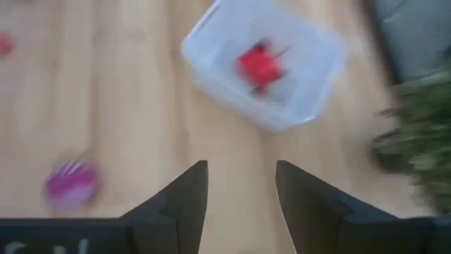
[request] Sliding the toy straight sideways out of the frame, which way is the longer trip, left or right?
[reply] right
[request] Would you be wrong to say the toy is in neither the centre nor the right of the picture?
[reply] no
